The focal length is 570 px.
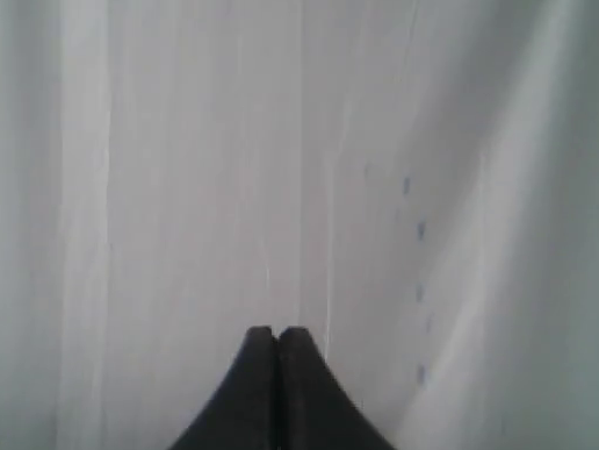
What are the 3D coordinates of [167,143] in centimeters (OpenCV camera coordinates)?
(-14.9, -9.2, 63.9)

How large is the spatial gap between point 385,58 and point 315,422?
0.56 m

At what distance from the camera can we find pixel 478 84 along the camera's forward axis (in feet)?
1.95

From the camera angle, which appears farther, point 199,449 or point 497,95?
point 497,95

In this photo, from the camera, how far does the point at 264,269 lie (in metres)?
0.65

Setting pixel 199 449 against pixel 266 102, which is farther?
pixel 266 102

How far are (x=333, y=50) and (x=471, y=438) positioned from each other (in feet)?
1.50

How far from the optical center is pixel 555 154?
1.974 feet

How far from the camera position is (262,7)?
0.60m

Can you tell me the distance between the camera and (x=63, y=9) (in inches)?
24.89

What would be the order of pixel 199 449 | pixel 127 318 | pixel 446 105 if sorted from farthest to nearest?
pixel 127 318
pixel 446 105
pixel 199 449

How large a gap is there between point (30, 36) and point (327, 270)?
1.413 ft

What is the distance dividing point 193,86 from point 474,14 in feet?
0.99

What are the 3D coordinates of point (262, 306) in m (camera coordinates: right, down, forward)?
(-0.042, 0.093, 0.653)

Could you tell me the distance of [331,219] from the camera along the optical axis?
2.061 feet

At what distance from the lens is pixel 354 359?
0.66m

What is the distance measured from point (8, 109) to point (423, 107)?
1.548 feet

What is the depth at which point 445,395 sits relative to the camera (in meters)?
0.66

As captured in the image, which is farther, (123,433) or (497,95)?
(123,433)

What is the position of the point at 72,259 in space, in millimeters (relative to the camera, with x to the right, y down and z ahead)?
(-273, 42, 677)

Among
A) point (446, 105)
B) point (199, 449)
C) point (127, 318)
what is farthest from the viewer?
point (127, 318)

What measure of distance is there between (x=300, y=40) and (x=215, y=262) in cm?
26.2

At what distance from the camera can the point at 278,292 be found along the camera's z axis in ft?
2.13
